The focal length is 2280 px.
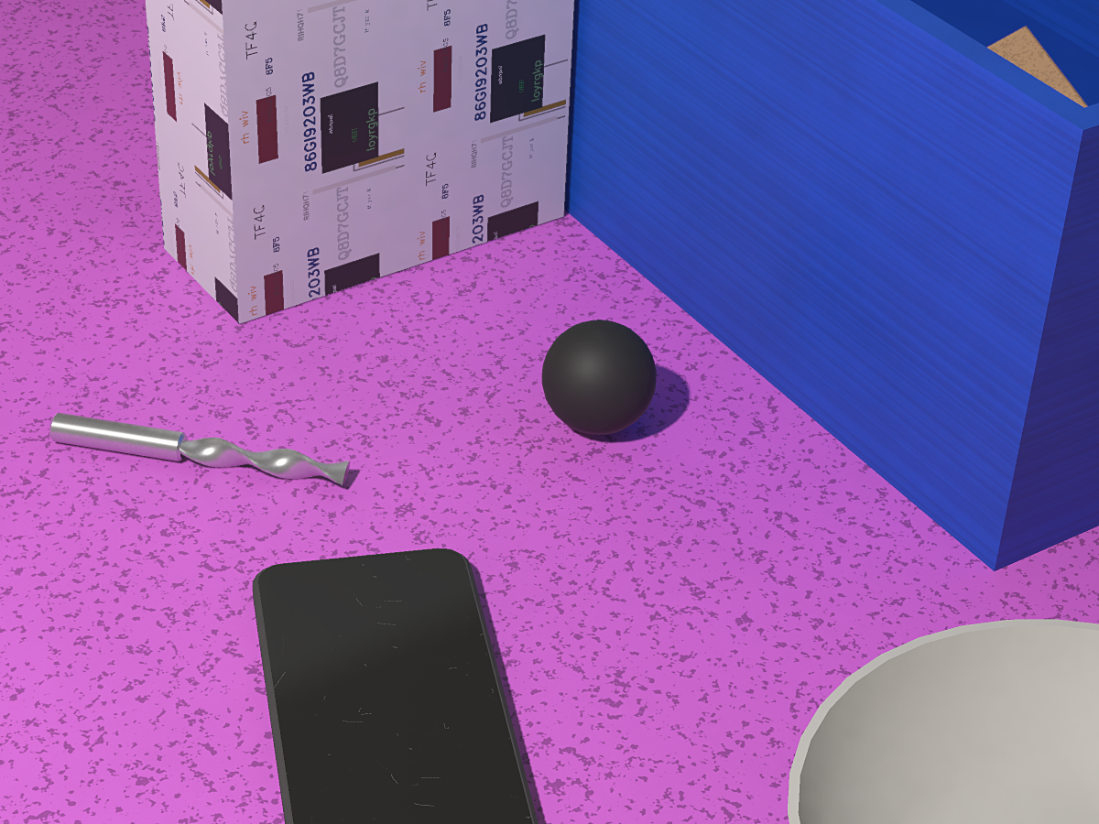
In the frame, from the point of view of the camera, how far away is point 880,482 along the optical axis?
807mm

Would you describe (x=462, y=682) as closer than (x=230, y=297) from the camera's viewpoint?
Yes

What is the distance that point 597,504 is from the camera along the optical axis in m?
0.79

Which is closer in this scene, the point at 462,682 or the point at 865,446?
the point at 462,682

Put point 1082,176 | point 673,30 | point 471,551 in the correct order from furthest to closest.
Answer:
point 673,30 > point 471,551 > point 1082,176

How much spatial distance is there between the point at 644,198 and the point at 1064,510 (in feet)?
0.70

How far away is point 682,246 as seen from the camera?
877mm

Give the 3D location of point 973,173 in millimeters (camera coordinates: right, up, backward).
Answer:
(133, 75, -717)

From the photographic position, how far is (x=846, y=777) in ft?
2.17

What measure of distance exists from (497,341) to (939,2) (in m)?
0.36

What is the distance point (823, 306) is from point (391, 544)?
176 millimetres

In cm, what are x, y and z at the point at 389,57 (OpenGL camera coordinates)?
(-5.9, 13.1, -84.5)

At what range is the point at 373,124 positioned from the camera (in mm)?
857

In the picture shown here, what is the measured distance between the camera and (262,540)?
76.9 cm

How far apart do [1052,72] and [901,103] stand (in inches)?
6.28

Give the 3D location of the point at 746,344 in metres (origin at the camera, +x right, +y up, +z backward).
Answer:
(0.074, 0.025, -0.859)

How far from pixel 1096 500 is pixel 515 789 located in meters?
0.24

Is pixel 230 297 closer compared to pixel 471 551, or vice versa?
pixel 471 551

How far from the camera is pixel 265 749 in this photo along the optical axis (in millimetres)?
690

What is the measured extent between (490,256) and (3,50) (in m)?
0.28

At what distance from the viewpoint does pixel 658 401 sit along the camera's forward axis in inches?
33.11

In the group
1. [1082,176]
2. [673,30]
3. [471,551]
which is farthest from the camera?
[673,30]

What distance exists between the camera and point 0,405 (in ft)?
2.70
